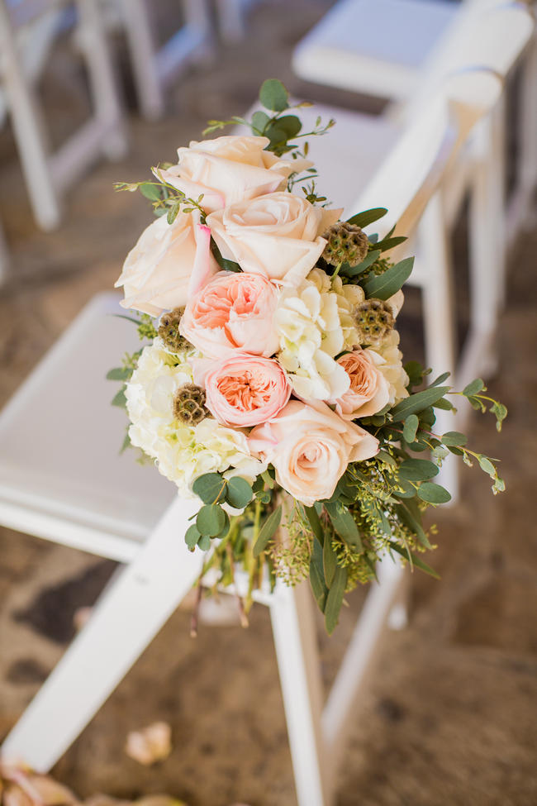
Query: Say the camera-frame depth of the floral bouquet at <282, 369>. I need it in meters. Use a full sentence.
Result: In this image, the depth of the floral bouquet at <282, 369> is roughly 0.857 metres.
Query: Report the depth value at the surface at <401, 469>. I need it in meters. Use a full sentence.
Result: In this image, the depth of the surface at <401, 469> is roughly 0.909 metres.
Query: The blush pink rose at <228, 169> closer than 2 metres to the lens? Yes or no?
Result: yes
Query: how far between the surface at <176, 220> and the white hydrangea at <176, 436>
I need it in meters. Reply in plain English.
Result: Straight-line distance, the surface at <176, 220> to the white hydrangea at <176, 436>: 0.159 metres.
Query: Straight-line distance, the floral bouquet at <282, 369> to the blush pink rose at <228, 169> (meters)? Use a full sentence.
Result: The Euclidean distance from the floral bouquet at <282, 369> to the blush pink rose at <228, 169> measures 0.151 metres.
